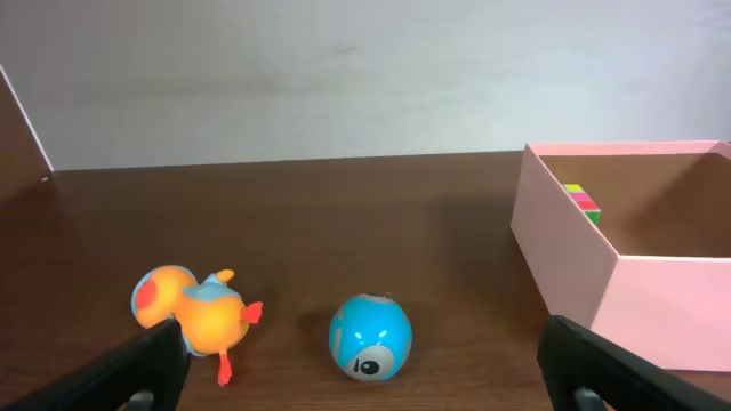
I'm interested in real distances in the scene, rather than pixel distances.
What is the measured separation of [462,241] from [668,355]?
0.649 ft

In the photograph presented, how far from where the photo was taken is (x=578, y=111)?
0.58 metres

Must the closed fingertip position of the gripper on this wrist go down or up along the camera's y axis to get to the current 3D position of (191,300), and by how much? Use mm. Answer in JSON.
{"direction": "down", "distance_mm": 37}

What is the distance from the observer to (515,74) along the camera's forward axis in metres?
0.56

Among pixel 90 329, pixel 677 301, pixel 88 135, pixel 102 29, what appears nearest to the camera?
pixel 677 301

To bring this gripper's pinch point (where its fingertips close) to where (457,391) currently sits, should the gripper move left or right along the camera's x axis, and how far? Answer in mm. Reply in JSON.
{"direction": "right", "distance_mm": 64}

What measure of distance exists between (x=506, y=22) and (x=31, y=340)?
64.6 centimetres

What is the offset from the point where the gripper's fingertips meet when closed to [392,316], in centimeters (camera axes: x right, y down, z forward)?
(1.8, 4.0, 15.4)

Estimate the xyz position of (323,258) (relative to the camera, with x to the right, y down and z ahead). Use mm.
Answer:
(-46, 55, 395)

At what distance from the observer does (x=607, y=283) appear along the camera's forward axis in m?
0.23

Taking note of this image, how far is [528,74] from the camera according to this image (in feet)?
1.82

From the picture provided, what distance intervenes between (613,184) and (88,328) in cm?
53.1

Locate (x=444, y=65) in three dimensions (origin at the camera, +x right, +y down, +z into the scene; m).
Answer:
(0.115, -0.209, 0.549)

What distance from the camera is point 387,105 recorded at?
57.9cm

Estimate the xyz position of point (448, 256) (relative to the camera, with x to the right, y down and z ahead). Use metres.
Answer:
(0.085, 0.052, 0.390)

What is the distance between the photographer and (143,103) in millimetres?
575

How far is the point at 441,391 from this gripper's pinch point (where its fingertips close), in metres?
0.20

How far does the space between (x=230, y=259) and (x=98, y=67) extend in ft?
1.30

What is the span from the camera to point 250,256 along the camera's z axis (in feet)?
1.33

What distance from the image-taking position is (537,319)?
0.31 m

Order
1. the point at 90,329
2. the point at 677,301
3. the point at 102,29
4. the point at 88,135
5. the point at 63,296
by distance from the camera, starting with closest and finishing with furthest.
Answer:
the point at 677,301, the point at 90,329, the point at 63,296, the point at 102,29, the point at 88,135

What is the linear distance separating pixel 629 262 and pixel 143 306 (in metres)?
0.34

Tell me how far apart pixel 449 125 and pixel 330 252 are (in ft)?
1.03

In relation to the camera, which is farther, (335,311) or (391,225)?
(391,225)

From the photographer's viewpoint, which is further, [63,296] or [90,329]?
[63,296]

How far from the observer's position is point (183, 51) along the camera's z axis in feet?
1.76

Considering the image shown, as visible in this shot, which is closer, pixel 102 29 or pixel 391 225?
pixel 391 225
